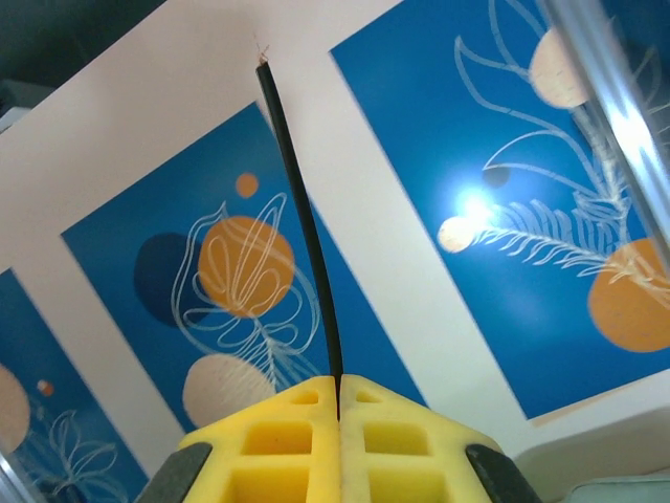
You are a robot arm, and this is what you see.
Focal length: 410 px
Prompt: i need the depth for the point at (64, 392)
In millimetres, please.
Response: 762 millimetres

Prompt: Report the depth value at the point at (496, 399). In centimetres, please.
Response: 62.4 centimetres

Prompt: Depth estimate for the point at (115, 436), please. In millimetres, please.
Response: 762 millimetres

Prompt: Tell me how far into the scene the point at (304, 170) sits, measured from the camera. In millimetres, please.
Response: 602 millimetres

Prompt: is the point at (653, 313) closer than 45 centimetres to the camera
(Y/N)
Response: N

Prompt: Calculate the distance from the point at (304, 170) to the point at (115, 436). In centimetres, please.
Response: 61.2 centimetres

